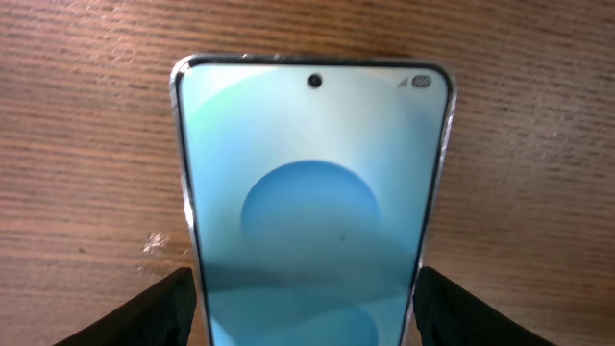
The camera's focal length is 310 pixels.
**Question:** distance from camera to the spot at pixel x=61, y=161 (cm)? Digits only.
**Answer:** 9.1

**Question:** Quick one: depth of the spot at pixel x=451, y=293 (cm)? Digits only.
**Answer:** 7.6

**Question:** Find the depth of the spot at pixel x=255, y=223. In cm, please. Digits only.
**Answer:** 8.5

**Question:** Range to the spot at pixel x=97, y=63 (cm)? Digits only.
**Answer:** 8.2

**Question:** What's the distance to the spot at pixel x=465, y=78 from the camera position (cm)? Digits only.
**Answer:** 8.8

